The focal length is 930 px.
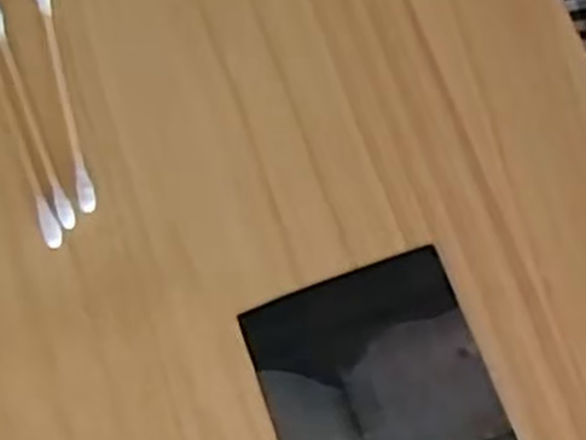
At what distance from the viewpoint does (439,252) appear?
0.886 feet

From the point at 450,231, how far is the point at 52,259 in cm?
11.3

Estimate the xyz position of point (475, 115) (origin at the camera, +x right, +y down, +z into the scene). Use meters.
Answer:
(0.052, -0.030, 0.275)

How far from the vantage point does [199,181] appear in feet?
0.869

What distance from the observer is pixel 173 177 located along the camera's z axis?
0.865 feet

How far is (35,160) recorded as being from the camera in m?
0.260

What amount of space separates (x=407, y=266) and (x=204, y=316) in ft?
0.194

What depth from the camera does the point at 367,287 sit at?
0.267 meters

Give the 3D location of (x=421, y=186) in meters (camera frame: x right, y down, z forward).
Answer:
(0.037, -0.010, 0.272)

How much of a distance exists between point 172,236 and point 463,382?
9.1 cm

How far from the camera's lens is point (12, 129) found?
0.261 m

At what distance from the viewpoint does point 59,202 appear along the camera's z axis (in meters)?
0.259

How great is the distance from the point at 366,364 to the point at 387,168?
5.6cm

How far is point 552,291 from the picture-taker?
269mm

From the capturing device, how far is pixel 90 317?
257 mm

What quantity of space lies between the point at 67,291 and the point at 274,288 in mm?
58

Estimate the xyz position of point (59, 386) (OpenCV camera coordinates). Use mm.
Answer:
(-64, 46, 252)
